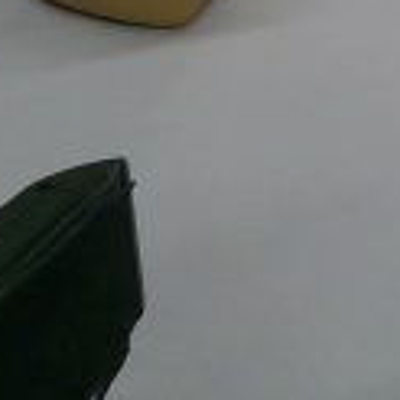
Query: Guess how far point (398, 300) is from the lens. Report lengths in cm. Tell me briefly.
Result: In this image, the depth of point (398, 300) is roughly 19.2cm.
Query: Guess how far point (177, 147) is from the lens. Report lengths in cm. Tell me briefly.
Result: In this image, the depth of point (177, 147) is roughly 24.1cm.
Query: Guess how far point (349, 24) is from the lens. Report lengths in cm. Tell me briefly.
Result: In this image, the depth of point (349, 24) is roughly 28.6cm.
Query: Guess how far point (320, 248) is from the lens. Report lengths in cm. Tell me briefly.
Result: In this image, the depth of point (320, 248) is roughly 20.7cm.
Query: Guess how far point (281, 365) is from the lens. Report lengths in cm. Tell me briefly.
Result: In this image, the depth of point (281, 365) is roughly 18.3cm.
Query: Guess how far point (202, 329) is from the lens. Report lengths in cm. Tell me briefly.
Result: In this image, the depth of point (202, 329) is roughly 19.3cm.
